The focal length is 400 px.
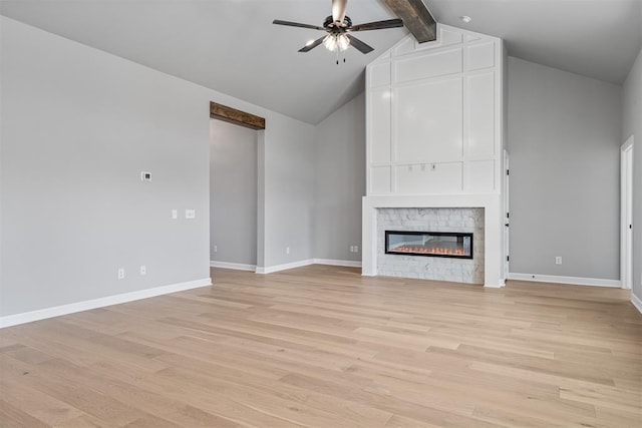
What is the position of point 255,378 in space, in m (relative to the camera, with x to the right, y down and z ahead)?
(-0.42, 1.05, 2.52)

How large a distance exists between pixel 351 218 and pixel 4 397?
20.4ft

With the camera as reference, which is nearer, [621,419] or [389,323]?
[621,419]

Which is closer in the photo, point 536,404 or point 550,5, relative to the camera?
point 536,404

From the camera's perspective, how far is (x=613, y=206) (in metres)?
5.68

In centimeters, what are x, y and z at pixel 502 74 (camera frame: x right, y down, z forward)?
(262, -202, 572)

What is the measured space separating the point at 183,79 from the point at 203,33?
2.88 ft

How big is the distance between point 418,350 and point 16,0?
4.63 m

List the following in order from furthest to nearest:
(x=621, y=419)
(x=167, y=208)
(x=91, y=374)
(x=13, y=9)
(x=167, y=208) > (x=13, y=9) > (x=91, y=374) > (x=621, y=419)

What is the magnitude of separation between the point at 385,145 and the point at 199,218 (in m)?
3.16

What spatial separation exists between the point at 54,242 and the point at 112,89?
6.10 ft

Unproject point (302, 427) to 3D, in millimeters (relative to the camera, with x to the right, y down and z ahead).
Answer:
(-92, 1054, 1949)

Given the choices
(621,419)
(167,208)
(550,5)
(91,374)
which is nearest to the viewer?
(621,419)

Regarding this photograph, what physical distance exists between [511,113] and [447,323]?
4138 millimetres

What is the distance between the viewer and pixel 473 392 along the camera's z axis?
7.58 feet

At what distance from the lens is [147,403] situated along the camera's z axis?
7.21 feet

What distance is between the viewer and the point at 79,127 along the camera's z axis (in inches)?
169

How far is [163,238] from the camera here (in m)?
5.23

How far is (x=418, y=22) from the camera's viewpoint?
17.9ft

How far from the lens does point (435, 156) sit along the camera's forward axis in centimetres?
610

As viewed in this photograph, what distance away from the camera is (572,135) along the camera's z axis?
592cm

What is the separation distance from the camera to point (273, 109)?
710 cm

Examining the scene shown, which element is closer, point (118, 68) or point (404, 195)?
point (118, 68)
